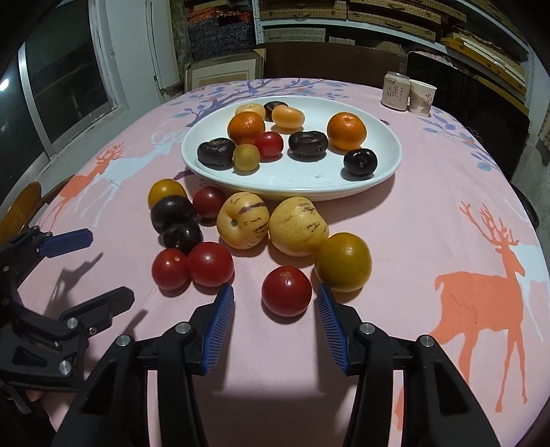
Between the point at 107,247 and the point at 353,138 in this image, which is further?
the point at 353,138

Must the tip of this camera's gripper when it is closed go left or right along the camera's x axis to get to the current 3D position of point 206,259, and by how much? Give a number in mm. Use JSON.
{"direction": "left", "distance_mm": 45}

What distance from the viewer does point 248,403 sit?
0.092m

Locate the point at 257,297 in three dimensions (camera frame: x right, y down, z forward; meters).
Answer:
(-0.013, 0.042, 0.135)

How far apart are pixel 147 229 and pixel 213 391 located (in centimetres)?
15.5

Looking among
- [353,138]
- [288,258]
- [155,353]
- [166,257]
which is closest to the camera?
[155,353]

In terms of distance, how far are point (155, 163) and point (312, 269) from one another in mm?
262

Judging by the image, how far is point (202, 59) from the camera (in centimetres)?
108.8

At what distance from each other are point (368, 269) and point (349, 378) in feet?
0.218

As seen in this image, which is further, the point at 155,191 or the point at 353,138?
the point at 353,138

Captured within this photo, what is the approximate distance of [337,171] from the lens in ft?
0.661

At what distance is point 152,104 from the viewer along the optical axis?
43.07 inches

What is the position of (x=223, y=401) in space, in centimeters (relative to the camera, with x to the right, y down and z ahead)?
(-3.1, 9.8, 9.2)

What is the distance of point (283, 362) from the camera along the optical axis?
0.353 feet

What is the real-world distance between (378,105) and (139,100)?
4.719ft

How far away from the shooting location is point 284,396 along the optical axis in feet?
0.308

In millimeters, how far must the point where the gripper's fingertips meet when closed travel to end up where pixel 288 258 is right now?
32

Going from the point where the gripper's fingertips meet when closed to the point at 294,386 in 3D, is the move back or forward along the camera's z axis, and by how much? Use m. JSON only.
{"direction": "back", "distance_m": 0.031}

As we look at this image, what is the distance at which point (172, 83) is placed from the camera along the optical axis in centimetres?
114.9

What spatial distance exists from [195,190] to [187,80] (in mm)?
1575

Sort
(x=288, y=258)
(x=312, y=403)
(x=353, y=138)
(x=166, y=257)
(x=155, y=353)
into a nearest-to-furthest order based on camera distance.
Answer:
(x=155, y=353) → (x=312, y=403) → (x=166, y=257) → (x=288, y=258) → (x=353, y=138)

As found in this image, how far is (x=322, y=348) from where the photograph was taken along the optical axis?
4.40 inches

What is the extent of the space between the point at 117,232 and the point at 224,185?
137 millimetres

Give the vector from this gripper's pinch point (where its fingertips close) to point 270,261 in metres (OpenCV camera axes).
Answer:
(-0.006, -0.017, 0.023)

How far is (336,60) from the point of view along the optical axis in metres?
0.886

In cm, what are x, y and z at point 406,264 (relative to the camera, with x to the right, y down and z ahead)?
(10.0, 2.3, 14.0)

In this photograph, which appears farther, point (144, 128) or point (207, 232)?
point (144, 128)
